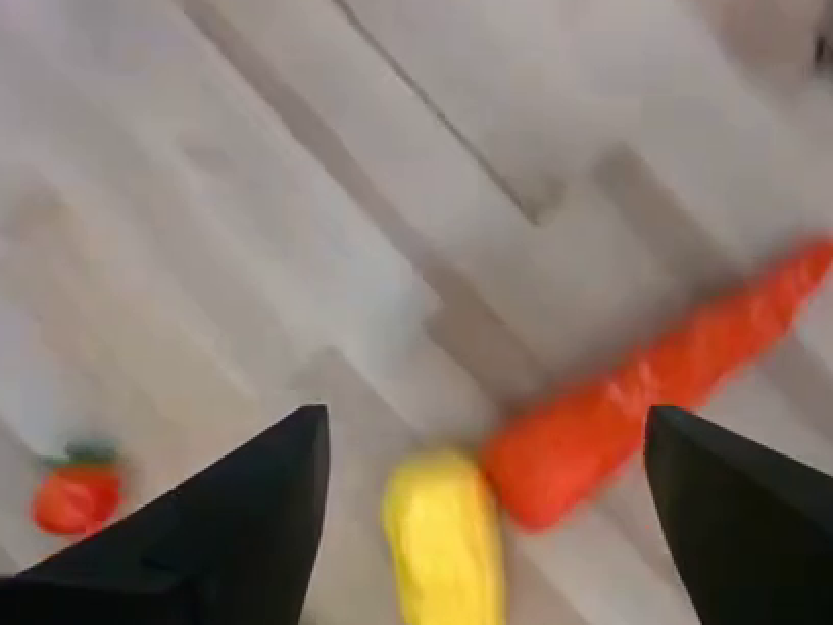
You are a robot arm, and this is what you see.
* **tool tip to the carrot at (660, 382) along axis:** 10.5 cm
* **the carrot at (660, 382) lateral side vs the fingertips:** right
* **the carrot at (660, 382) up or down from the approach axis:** down
